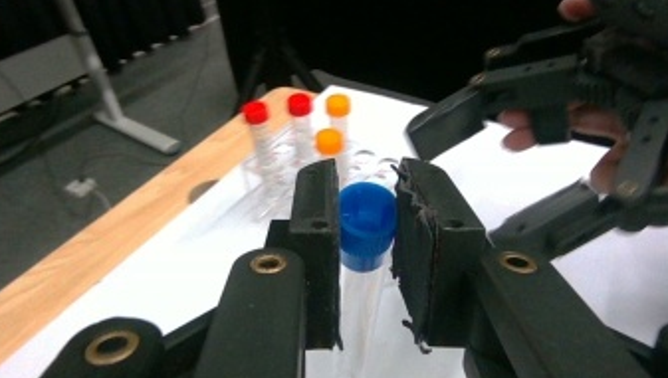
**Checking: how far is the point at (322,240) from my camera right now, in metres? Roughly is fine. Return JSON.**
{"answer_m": 0.07}

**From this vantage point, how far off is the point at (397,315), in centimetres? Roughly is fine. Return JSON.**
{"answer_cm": 34}

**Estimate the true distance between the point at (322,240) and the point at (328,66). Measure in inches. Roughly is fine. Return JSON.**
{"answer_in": 57}

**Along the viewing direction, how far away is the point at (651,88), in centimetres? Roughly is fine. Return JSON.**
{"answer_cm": 17}

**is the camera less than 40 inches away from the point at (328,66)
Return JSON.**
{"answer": false}

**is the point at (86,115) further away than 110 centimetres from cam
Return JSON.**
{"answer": true}

